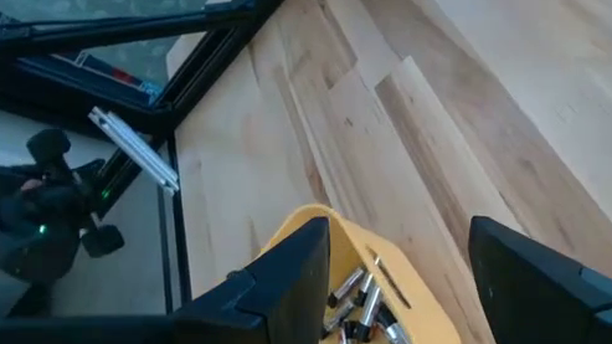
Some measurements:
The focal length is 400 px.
- the yellow tray @ [373, 301] distance along gripper axis: 137 millimeters
- Own-frame vertical TCP shift toward the yellow tray @ [373, 301]: down
